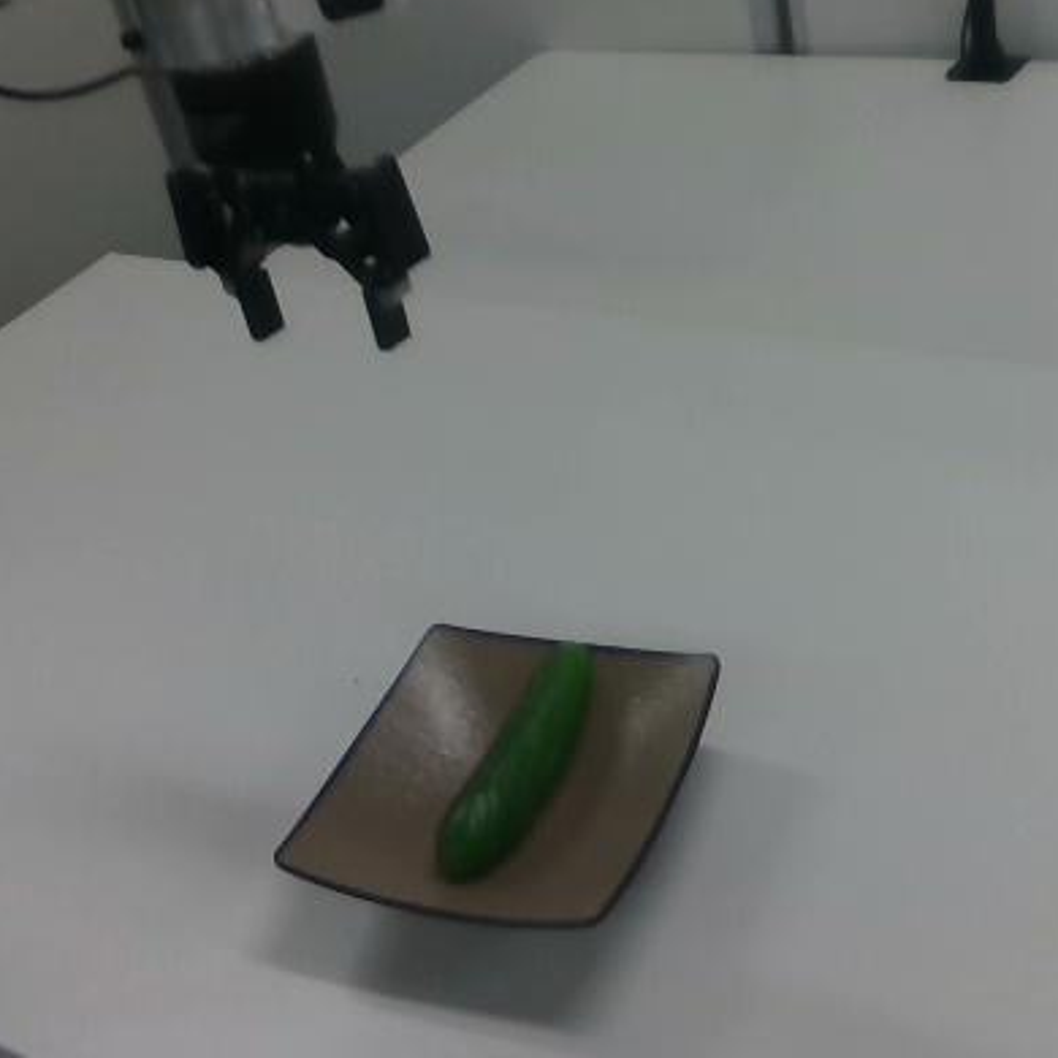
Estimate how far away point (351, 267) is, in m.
0.85
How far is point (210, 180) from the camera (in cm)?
88.3
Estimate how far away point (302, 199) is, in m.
0.85
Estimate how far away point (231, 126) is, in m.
0.81
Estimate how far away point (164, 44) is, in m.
0.80
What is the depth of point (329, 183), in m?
0.84
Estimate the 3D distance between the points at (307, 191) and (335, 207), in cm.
2.0
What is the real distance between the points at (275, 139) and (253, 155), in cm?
1.4
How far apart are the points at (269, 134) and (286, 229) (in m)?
0.06
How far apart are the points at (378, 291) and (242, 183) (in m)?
0.09
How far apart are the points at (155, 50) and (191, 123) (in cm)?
4.0
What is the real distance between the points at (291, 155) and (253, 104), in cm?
3.6
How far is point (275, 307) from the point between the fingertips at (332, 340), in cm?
4.7
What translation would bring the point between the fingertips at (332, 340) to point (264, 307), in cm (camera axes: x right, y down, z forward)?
-4.1, -1.9, 1.5
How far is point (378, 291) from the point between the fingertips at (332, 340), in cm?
6.2
